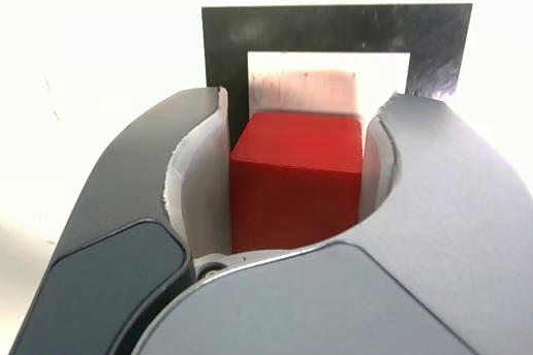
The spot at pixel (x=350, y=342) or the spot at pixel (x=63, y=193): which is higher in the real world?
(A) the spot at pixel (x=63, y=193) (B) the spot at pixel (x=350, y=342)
B
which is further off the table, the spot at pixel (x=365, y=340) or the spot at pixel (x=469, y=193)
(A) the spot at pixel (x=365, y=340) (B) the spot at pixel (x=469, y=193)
A
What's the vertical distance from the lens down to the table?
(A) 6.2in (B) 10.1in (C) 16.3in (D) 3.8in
A
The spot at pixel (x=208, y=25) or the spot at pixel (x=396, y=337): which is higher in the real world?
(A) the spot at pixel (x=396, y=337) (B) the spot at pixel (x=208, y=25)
A
